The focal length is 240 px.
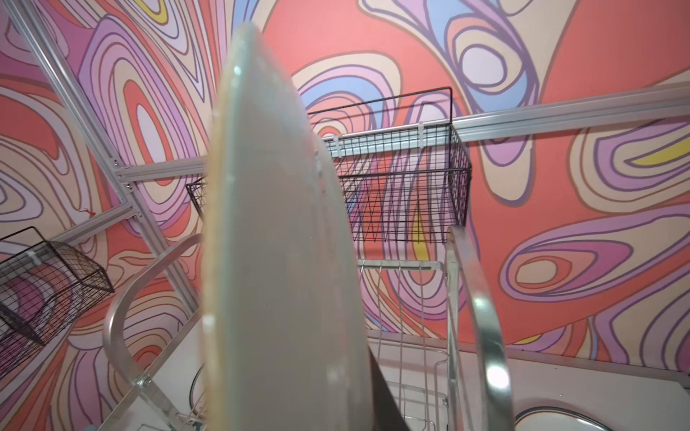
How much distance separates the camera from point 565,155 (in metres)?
0.35

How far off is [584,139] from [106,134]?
97.8cm

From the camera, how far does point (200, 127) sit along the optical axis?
0.53 metres

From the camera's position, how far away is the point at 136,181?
667 mm

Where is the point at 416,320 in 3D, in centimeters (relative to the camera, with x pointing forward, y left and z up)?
(58.0, -20.6, -23.9)

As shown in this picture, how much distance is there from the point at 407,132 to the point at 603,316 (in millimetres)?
483

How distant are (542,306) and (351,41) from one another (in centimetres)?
57.4

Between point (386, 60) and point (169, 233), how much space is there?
2.410 feet

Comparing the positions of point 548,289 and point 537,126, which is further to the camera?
point 548,289

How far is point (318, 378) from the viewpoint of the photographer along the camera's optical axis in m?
0.07

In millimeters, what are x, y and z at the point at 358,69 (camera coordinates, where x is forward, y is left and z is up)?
(393, -45, 222)

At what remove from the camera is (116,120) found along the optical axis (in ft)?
1.95

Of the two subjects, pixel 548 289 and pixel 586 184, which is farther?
pixel 548 289

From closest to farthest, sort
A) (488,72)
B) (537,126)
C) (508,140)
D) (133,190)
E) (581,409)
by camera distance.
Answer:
(537,126) < (488,72) < (508,140) < (581,409) < (133,190)

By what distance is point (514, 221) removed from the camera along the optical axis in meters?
0.42

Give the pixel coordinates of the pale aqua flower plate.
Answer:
(276, 242)

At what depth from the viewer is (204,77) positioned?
48.0 centimetres

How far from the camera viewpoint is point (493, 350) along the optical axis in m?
0.13
